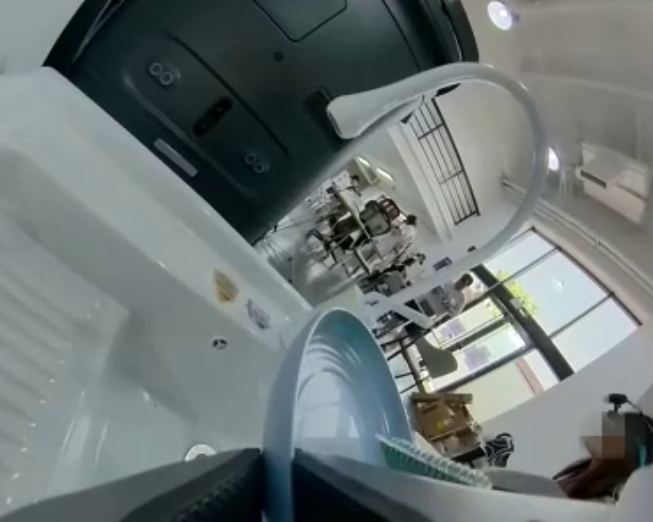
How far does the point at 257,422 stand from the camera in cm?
32.5

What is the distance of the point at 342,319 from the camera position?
16.2 cm

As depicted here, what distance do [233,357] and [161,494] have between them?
245 mm

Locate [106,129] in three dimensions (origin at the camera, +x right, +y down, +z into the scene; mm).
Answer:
(-213, -151, 211)

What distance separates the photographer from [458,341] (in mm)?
4892

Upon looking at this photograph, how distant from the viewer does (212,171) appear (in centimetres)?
49.1

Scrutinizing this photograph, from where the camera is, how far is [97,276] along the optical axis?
184 mm

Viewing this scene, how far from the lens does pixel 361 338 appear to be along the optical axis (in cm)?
17.5

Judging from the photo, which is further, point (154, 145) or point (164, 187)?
point (154, 145)

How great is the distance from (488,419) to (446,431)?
0.88 metres

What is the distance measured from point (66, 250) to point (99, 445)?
0.20 metres

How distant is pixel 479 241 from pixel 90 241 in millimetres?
6714

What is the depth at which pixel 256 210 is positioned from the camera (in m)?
0.57

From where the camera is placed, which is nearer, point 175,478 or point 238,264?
point 175,478

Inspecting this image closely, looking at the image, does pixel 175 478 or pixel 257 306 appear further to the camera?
pixel 257 306

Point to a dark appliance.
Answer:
[263,18]

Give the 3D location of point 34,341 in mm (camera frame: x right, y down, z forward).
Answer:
(-190, 43, 104)

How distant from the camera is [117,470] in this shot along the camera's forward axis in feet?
0.52
